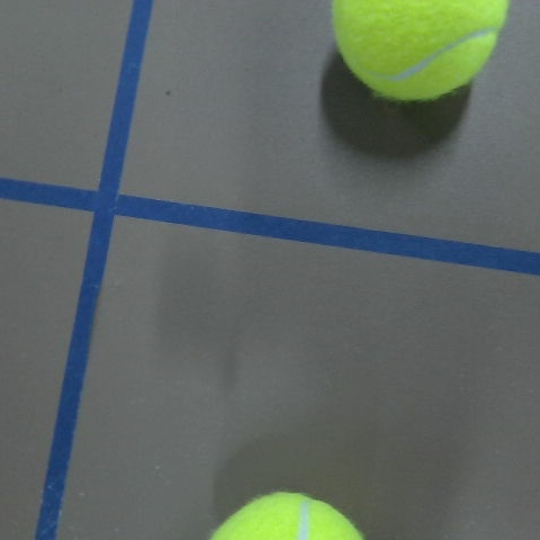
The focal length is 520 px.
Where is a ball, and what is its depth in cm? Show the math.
Location: (413, 50)
Edges: (340, 50), (492, 50)
Size in pixels = 492 − 340 = 152 px
Real size ≈ 5.9 cm
Distance from the camera = focal length × real size / size in pixels = 520 × 5.9 / 152 = 20.2 cm
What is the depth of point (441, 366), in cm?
23.4
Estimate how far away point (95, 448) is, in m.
0.242
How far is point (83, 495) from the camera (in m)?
0.241
